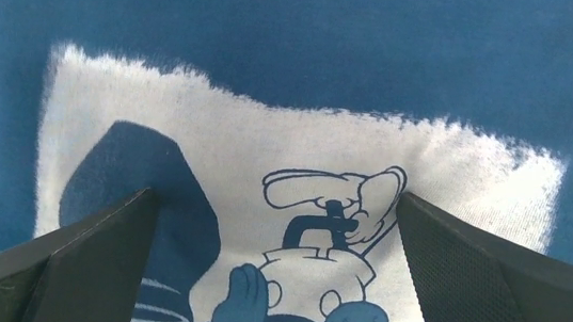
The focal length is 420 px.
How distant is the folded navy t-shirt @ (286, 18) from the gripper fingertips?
6.2 cm

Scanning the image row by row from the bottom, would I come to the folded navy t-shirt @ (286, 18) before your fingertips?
no

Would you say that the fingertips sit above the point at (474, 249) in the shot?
yes

